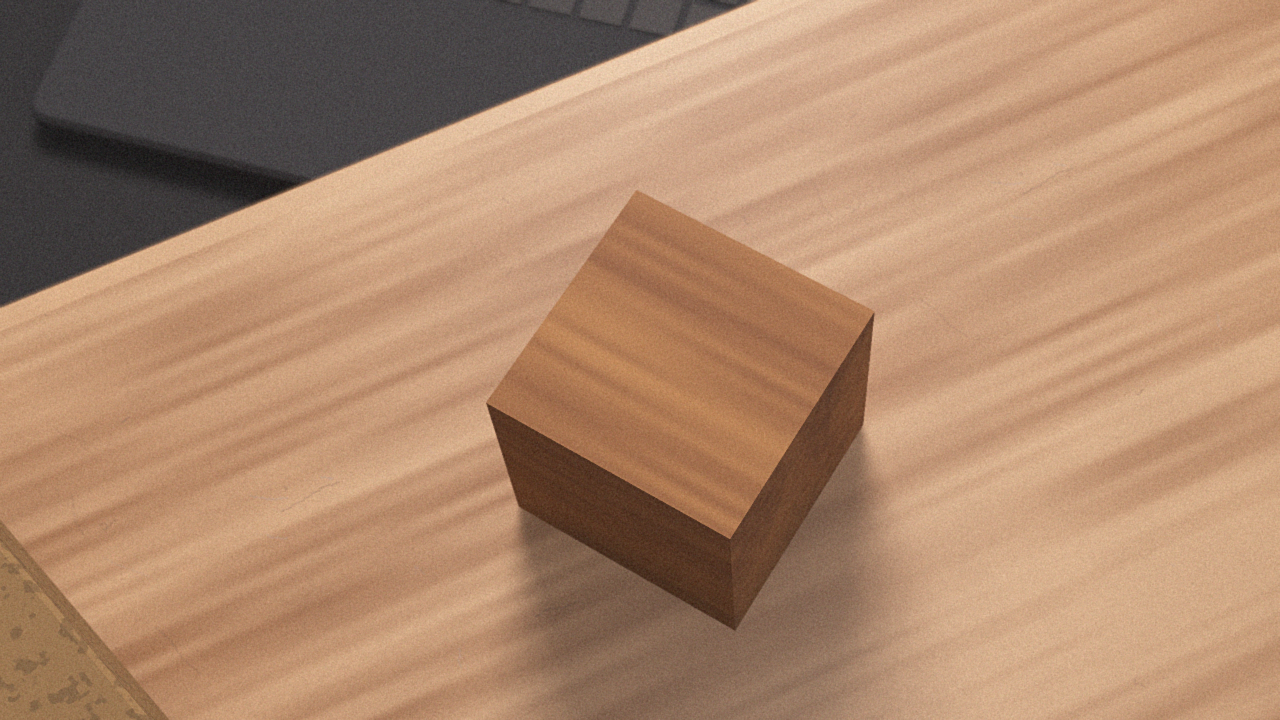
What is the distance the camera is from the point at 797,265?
33.4 cm

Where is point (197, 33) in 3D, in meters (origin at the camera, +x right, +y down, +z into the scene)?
(-0.162, -0.119, 0.727)

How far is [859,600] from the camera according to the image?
308 millimetres

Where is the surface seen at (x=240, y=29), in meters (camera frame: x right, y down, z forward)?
(-0.146, -0.121, 0.727)

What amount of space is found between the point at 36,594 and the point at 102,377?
0.080 meters

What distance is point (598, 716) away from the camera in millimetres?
303

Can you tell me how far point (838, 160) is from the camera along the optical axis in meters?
0.343

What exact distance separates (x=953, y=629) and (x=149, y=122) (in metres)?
0.481

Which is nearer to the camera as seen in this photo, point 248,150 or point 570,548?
point 570,548

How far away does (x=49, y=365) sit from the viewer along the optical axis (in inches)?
13.17

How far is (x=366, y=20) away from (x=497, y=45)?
0.164 ft

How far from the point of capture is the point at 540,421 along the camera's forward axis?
280 millimetres

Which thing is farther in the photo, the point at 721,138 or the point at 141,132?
the point at 141,132

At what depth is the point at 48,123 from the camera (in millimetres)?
717

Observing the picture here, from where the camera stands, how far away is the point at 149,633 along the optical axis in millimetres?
313

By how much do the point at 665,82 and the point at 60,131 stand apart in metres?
0.427

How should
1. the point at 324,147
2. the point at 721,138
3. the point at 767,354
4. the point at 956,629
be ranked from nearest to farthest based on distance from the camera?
the point at 767,354 < the point at 956,629 < the point at 721,138 < the point at 324,147
